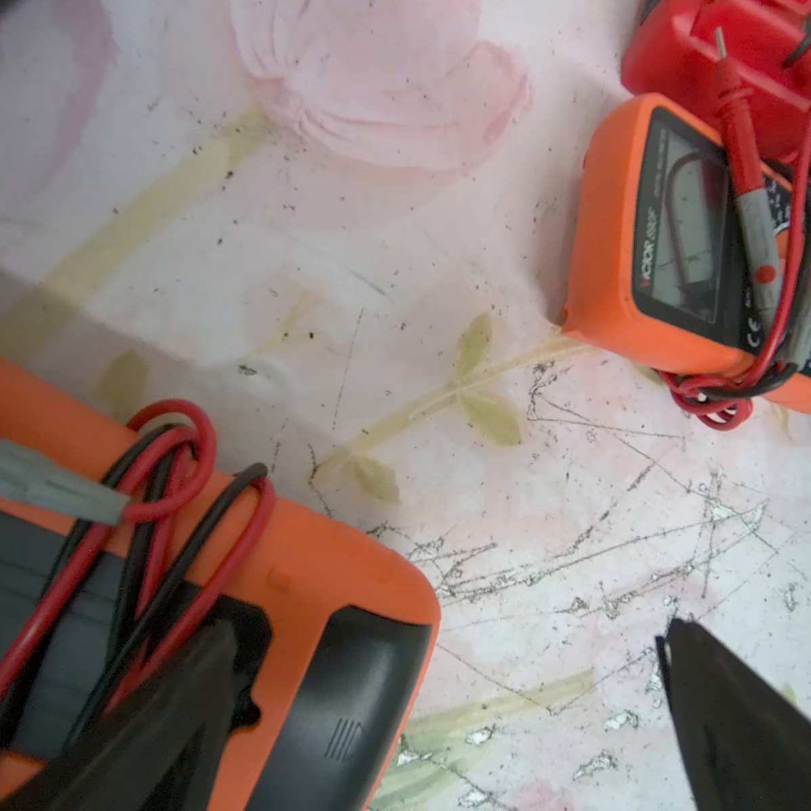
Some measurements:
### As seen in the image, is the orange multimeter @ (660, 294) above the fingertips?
Yes.

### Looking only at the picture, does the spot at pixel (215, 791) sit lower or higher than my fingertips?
In the picture, the spot at pixel (215, 791) appears lower than the fingertips.

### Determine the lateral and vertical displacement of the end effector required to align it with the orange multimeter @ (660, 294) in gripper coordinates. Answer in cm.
It's 6.9 cm right and 4.8 cm up in the gripper's frame.

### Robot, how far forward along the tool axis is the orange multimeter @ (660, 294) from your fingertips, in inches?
Approximately 3.4 in.

